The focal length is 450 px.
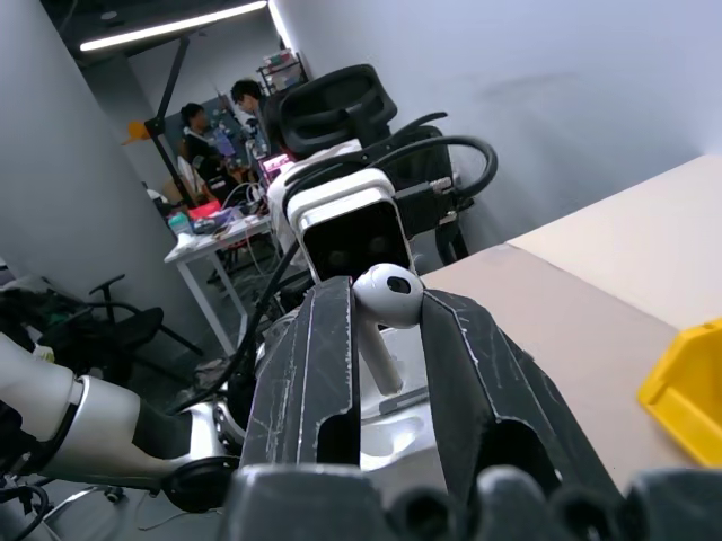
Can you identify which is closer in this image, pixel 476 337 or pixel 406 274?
pixel 476 337

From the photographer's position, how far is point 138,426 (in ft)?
1.08

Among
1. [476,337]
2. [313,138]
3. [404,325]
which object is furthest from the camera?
[313,138]

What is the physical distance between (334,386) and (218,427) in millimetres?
311

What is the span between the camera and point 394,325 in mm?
99

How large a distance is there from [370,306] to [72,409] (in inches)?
11.57

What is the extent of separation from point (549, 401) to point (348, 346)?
31 mm

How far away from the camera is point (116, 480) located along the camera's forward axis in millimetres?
324

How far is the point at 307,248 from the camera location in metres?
0.19

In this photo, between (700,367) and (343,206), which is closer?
(343,206)

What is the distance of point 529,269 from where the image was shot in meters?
0.61

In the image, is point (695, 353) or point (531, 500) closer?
point (531, 500)

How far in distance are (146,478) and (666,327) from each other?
0.47 m

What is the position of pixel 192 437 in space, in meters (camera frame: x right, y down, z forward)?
(-0.125, 0.132, 0.347)

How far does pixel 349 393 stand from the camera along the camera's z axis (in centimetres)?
6.1

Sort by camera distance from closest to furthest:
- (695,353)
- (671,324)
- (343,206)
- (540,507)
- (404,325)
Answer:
(540,507) < (404,325) < (343,206) < (695,353) < (671,324)

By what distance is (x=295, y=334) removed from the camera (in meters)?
0.07

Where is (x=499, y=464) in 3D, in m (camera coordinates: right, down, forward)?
(0.021, 0.028, 0.064)

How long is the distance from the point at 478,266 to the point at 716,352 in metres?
0.38

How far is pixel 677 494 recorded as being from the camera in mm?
47

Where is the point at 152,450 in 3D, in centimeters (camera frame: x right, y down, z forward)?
(-15.0, 13.6, 33.3)

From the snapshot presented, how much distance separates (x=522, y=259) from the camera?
25.37 inches

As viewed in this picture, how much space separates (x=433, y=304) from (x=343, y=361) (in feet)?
0.10
